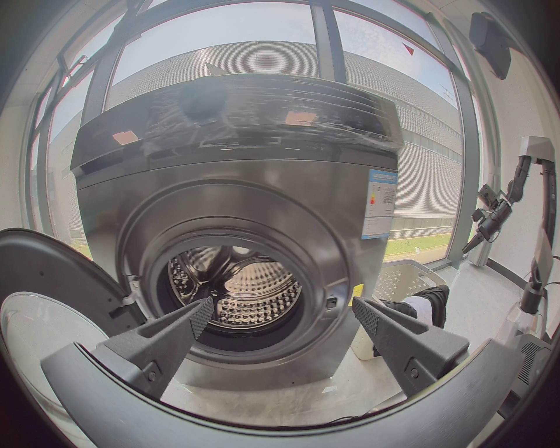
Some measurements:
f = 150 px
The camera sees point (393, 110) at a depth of 0.18 m.
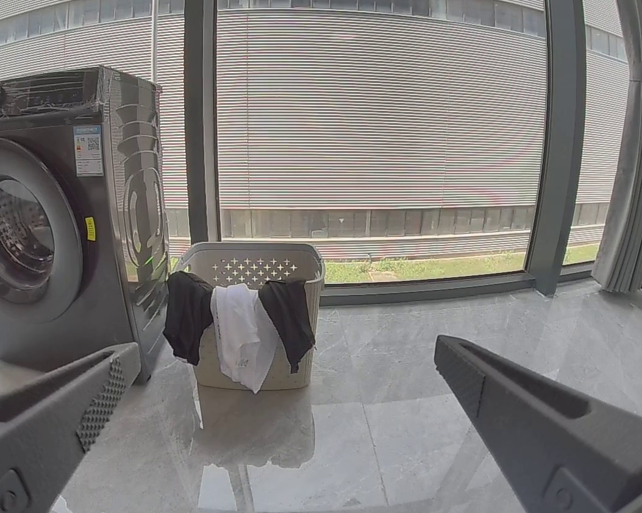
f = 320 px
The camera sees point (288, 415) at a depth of 0.81 m.
